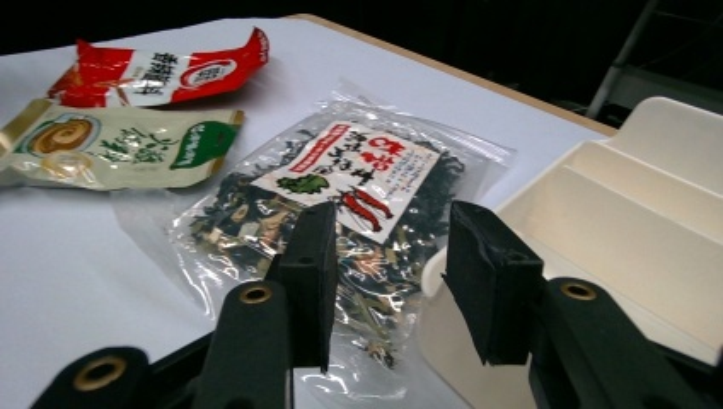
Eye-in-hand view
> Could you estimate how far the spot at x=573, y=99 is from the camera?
~196.0 centimeters
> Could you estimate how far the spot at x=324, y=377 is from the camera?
~18.4 centimeters
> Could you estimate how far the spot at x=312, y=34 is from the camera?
~56.9 centimeters
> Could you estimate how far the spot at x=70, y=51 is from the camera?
~45.2 centimeters
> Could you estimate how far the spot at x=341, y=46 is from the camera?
~53.7 centimeters
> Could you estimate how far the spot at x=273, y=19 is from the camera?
~61.2 centimeters
